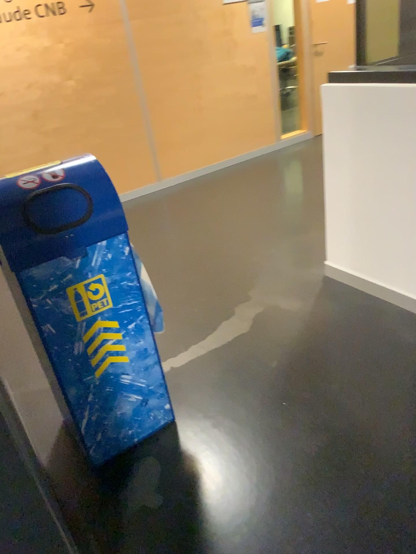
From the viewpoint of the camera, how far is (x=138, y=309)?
5.47 ft

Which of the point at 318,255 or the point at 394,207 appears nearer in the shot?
the point at 394,207

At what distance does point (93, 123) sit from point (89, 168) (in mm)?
3071

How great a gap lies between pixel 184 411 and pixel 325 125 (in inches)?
60.0

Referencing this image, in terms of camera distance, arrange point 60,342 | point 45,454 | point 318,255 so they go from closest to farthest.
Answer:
1. point 60,342
2. point 45,454
3. point 318,255

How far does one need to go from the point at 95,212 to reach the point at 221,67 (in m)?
4.06

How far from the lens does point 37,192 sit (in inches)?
53.4

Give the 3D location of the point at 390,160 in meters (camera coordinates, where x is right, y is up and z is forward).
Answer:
(0.82, 0.50, 2.06)

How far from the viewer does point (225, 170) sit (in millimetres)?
4988

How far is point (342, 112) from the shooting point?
2.18 m

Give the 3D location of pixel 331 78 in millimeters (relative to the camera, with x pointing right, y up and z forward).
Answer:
(588, 912, 2176)

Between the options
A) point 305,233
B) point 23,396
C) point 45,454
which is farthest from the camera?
point 305,233

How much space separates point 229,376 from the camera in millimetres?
2068

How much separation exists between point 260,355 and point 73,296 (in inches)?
40.0

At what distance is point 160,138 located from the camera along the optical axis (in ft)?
15.4

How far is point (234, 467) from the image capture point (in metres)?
1.64

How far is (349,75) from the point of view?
83.3 inches

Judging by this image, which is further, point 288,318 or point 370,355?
point 288,318

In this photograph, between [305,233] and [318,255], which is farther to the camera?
[305,233]

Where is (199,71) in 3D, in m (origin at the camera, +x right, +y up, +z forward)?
(-0.08, 2.06, 4.75)

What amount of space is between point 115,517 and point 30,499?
632mm

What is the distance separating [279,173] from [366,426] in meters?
3.31

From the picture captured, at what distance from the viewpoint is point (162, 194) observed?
4.55 metres
